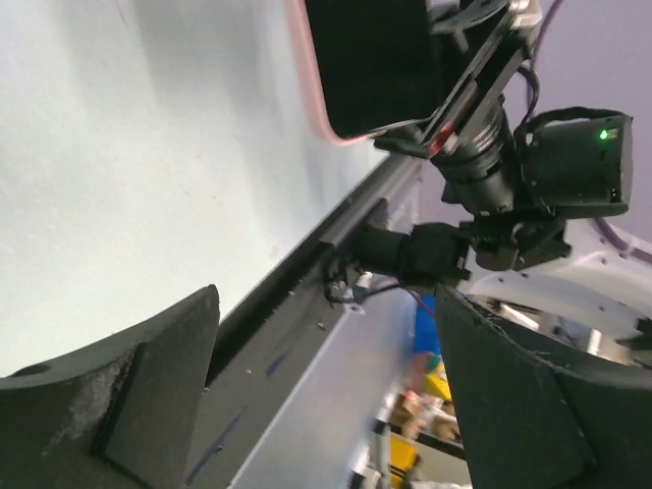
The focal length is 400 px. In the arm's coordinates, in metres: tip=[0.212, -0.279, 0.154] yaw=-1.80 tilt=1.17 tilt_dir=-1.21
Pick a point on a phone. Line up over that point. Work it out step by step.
Phone: at (370, 76)
Spot straight below the gripper: (82, 234)
Error right in the image ≈ 0.078 m
Error up in the image ≈ 0.077 m
Image right, in the arm's axes = (cos(yaw), sin(yaw)) = (cos(-1.80), sin(-1.80)) = (-0.227, -0.974)
Image up, in the arm's axes = (-sin(yaw), cos(yaw)) = (0.974, -0.227)
Move = error right × image right + error up × image up = 0.078 × (-0.227, -0.974) + 0.077 × (0.974, -0.227) = (0.057, -0.093) m
New position = tip + move = (0.212, -0.279) + (0.057, -0.093) = (0.269, -0.372) m
Length of the move = √(0.057² + (-0.093)²) = 0.109 m
Lined up already (within 0.02 m)? 0.109 ≥ 0.02, so no
